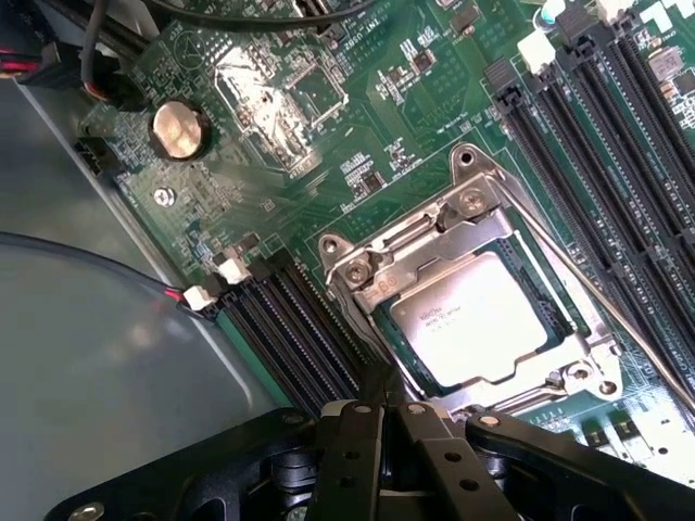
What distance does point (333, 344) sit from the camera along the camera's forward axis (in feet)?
0.56

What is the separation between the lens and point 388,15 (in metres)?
0.13

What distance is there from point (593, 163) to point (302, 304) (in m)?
0.11

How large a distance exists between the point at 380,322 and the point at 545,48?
0.333ft

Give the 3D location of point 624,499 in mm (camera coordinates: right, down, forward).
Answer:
(48, 41, 74)

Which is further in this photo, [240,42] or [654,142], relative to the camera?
[240,42]

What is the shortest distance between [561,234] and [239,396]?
137 millimetres

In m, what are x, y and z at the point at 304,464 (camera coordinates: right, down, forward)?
(-0.010, 0.047, 0.101)

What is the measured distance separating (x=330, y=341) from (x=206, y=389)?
5.1 cm

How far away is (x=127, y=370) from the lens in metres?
0.14

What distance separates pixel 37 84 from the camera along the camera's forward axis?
13.9 centimetres

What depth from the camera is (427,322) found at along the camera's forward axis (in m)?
0.15

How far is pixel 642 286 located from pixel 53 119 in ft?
0.73

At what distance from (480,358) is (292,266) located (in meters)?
0.08

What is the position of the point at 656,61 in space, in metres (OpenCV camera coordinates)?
(0.087, -0.057, 0.118)

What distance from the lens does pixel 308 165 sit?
153 millimetres

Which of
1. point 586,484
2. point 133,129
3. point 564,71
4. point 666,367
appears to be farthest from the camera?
point 133,129

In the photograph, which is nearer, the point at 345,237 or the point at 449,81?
the point at 449,81

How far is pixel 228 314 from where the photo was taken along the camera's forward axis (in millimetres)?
175

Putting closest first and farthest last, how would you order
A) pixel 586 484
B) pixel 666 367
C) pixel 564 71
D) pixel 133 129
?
pixel 586 484 < pixel 564 71 < pixel 666 367 < pixel 133 129

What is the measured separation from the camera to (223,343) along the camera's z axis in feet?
0.59

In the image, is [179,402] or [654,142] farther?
[179,402]

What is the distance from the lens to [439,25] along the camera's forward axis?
5.12 inches
